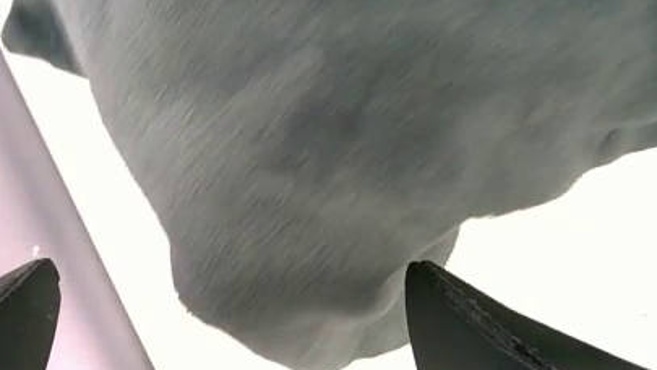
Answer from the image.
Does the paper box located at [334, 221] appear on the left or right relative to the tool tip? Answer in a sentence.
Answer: I can't find the paper box in this picture.
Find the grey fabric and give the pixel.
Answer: [388, 47]
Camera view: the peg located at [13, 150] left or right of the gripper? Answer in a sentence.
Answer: No peg in view, so I can't say.
